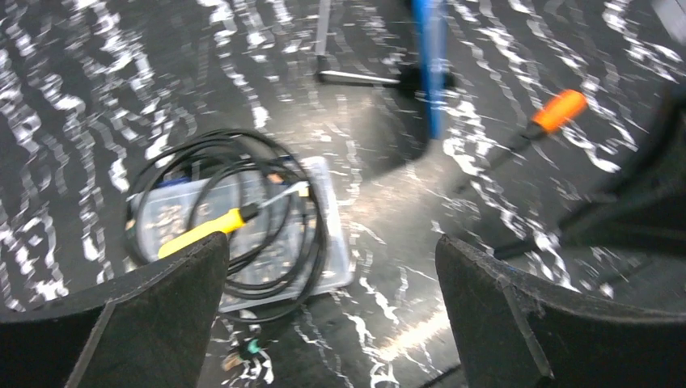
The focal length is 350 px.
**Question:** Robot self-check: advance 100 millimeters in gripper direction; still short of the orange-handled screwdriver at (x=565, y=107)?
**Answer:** yes

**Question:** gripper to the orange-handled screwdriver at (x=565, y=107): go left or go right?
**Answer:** right

